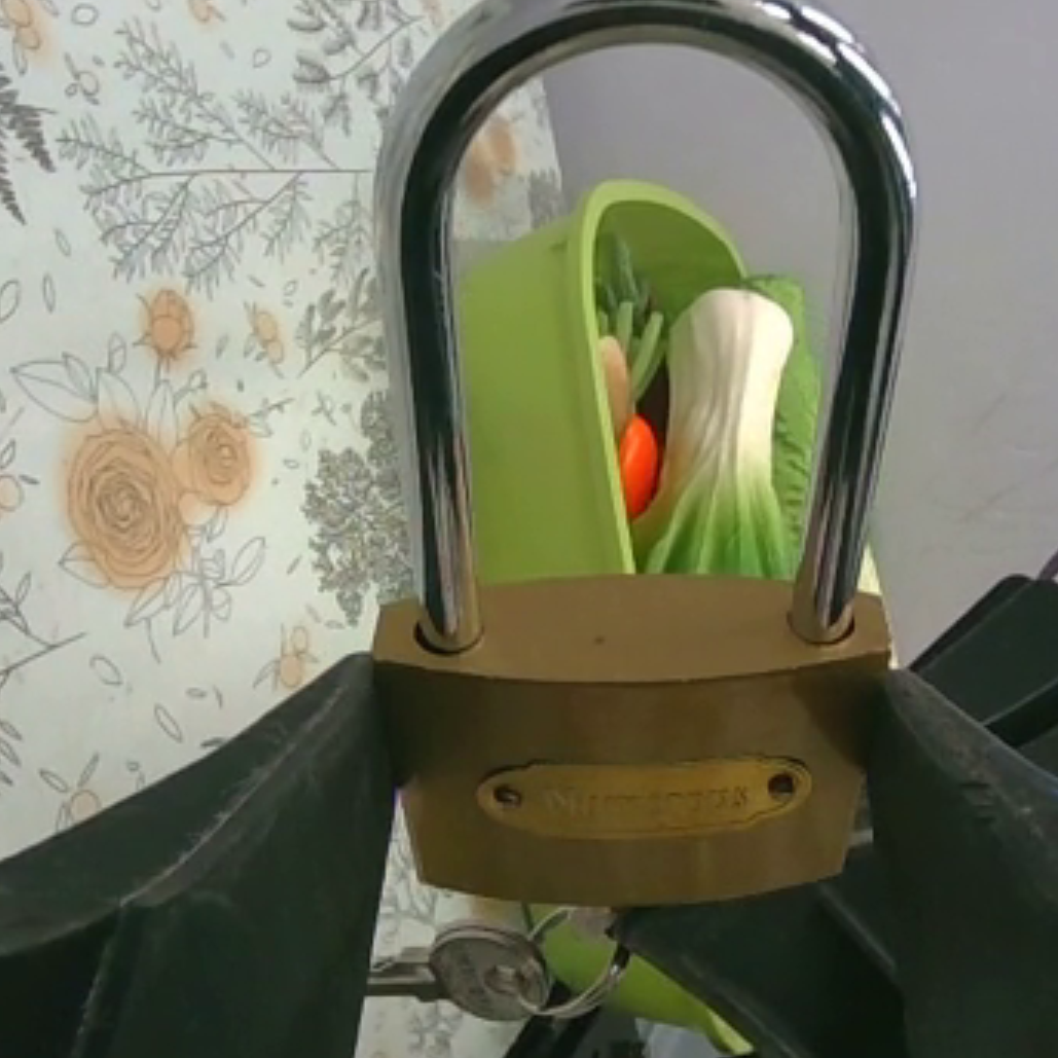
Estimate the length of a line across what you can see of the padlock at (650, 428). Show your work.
Physical size ≈ 4.5 cm
Endpoints: (400, 427), (885, 430)
Size in the image = √((885 − 400)² + (430 − 427)²) = 485 px
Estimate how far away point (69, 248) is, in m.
0.301
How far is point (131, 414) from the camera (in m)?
0.314
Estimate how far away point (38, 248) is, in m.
0.291
